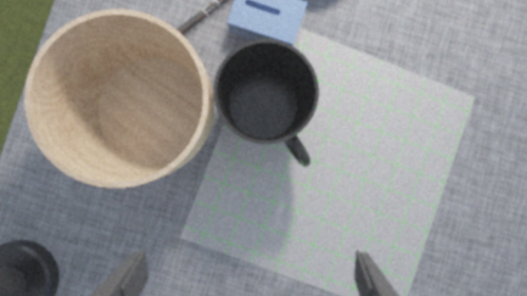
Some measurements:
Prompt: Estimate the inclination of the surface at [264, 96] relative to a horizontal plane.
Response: roughly 0°

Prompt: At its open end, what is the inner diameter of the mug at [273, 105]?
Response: roughly 3.6 inches

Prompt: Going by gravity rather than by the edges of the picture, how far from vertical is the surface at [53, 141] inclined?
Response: roughly 1°

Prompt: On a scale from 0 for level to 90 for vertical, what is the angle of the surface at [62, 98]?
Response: roughly 87°

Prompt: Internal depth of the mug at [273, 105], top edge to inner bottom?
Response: roughly 3.8 inches

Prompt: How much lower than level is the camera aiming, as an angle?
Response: roughly 88°

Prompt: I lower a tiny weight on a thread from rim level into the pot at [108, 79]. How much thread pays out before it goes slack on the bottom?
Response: roughly 4.3 inches

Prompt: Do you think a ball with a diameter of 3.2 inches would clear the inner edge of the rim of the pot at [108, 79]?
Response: yes

